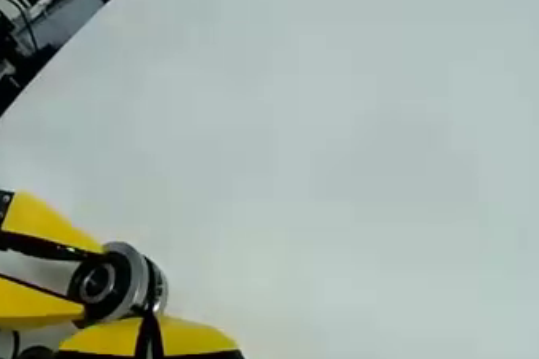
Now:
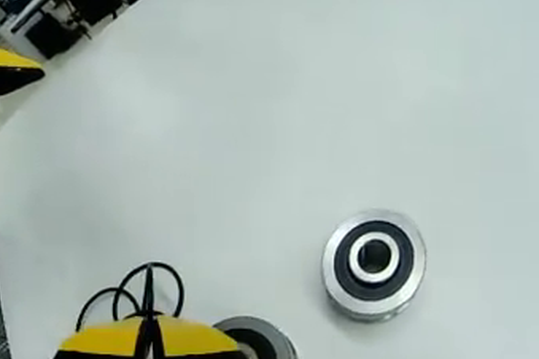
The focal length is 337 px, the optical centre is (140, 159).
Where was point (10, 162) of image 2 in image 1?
out of view
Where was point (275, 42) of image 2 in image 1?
[95, 113]
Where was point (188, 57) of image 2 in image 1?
[35, 146]
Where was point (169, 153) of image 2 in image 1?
hidden
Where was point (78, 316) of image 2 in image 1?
out of view
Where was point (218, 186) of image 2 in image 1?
hidden
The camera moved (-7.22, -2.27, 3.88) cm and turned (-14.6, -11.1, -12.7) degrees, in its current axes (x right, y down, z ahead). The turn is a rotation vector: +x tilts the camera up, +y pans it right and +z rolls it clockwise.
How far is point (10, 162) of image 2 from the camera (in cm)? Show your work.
In image 1: out of view, so can't triangulate
Depth by eye: about 39.2 cm
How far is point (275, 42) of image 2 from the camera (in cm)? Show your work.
In image 1: (95, 113)
Lens distortion: too large to triangulate
Depth by eye: about 23.5 cm
